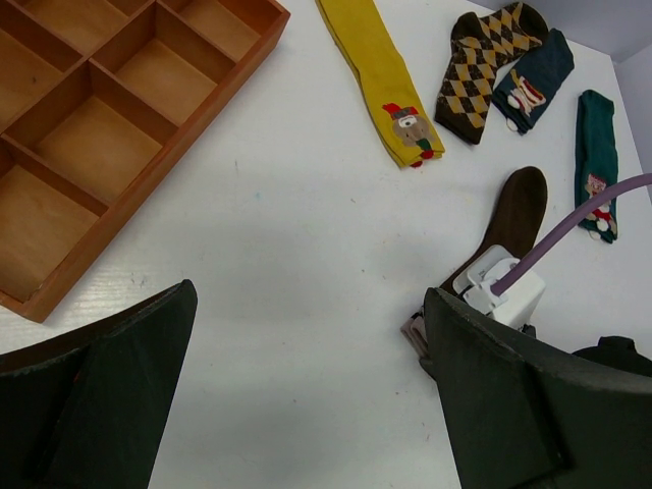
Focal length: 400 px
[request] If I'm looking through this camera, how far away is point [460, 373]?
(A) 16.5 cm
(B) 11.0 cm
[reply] B
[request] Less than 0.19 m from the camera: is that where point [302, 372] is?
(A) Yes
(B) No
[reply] B
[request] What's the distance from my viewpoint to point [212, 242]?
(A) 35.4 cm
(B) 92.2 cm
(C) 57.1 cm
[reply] A
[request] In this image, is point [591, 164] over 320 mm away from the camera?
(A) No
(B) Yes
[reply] B
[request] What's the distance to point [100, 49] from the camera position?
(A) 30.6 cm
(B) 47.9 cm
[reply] A
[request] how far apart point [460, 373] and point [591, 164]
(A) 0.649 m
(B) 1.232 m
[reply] A
